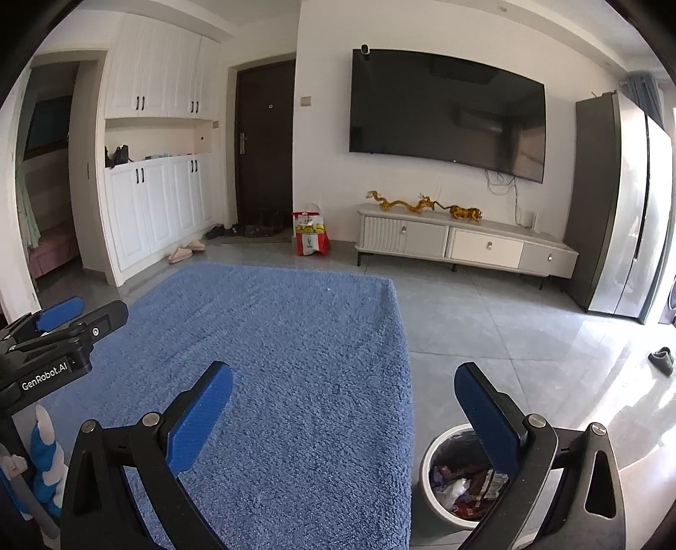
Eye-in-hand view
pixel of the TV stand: x=464, y=246
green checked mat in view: no
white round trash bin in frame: yes
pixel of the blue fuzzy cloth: x=295, y=359
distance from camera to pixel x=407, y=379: 33.2 centimeters
